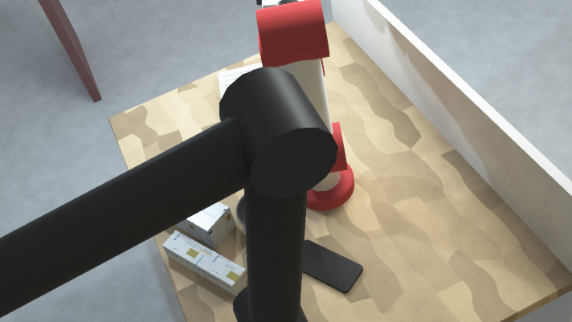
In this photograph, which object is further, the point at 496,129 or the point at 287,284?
the point at 496,129

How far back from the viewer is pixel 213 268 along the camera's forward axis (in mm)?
1265

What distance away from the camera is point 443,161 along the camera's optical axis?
1395 mm

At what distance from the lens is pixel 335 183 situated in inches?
53.27

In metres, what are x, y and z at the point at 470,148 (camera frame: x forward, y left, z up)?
(1.342, -0.388, 0.027)

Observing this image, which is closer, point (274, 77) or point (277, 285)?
point (274, 77)

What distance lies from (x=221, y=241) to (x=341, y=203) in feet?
0.880

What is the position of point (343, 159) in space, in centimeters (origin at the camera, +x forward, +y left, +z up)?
(127.0, -11.4, 0.3)

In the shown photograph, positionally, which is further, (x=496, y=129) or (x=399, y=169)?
(x=399, y=169)

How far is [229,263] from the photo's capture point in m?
1.266

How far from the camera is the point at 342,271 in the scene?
1249 millimetres

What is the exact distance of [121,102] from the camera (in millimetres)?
2857

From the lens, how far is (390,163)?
1418 mm

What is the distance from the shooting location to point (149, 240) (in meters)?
2.316

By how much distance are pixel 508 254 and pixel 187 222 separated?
644 millimetres

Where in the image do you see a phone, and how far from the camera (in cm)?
(330, 266), 126.0 cm

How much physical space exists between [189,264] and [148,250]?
1036 millimetres

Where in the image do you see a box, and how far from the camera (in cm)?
(206, 262), 127.7 cm

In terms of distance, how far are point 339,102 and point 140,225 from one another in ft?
3.105
